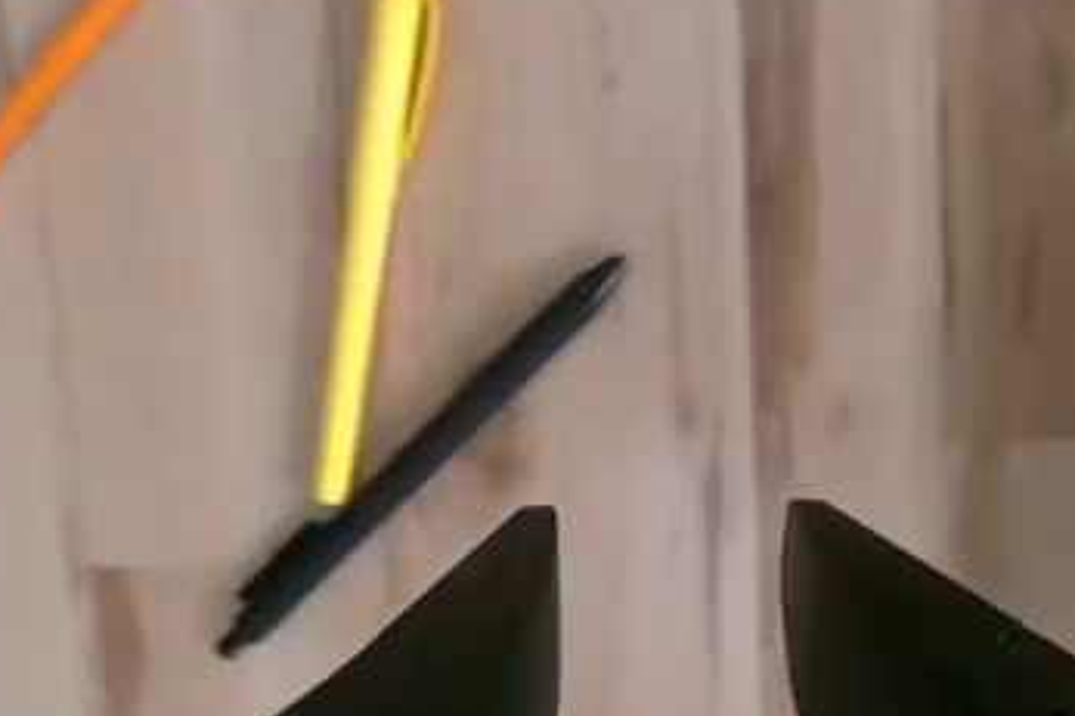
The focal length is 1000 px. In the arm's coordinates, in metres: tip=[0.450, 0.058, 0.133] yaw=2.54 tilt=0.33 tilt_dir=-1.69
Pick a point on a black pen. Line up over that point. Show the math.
Black pen: at (429, 457)
Spot straight below the gripper: (701, 411)
Offset right in the image ≈ -0.065 m
Offset up in the image ≈ -0.012 m
Image right, in the arm's axes = (cos(yaw), sin(yaw)) = (cos(2.54), sin(2.54)) = (-0.824, 0.566)
Image up, in the arm's axes = (-sin(yaw), cos(yaw)) = (-0.566, -0.824)
Move = offset right × image right + offset up × image up = -0.065 × (-0.824, 0.566) + (-0.012) × (-0.566, -0.824) = (0.060, -0.027) m
Goal = tip + move = (0.450, 0.058) + (0.060, -0.027) = (0.510, 0.031) m
Length of the move = √(0.060² + (-0.027)²) = 0.066 m
Lined up already (within 0.02 m)? 0.066 ≥ 0.02, so no
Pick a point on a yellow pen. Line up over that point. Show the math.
Yellow pen: at (364, 246)
Spot straight below the gripper: (701, 411)
Offset right in the image ≈ -0.079 m
Offset up in the image ≈ 0.039 m
Image right, in the arm's axes = (cos(yaw), sin(yaw)) = (cos(2.54), sin(2.54)) = (-0.824, 0.566)
Image up, in the arm's axes = (-sin(yaw), cos(yaw)) = (-0.566, -0.824)
Move = offset right × image right + offset up × image up = -0.079 × (-0.824, 0.566) + 0.039 × (-0.566, -0.824) = (0.043, -0.077) m
Goal = tip + move = (0.450, 0.058) + (0.043, -0.077) = (0.493, -0.019) m
Length of the move = √(0.043² + (-0.077)²) = 0.088 m
Lined up already (within 0.02 m)? 0.088 ≥ 0.02, so no
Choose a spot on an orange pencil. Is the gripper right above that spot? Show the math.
Orange pencil: at (91, 26)
Spot straight below the gripper: (701, 411)
Offset right in the image ≈ -0.148 m
Offset up in the image ≈ 0.094 m
Image right, in the arm's axes = (cos(yaw), sin(yaw)) = (cos(2.54), sin(2.54)) = (-0.824, 0.566)
Image up, in the arm's axes = (-sin(yaw), cos(yaw)) = (-0.566, -0.824)
Move = offset right × image right + offset up × image up = -0.148 × (-0.824, 0.566) + 0.094 × (-0.566, -0.824) = (0.069, -0.161) m
Goal = tip + move = (0.450, 0.058) + (0.069, -0.161) = (0.519, -0.103) m
Length of the move = √(0.069² + (-0.161)²) = 0.175 m
Lined up (within 0.02 m)? 0.175 ≥ 0.02, so no
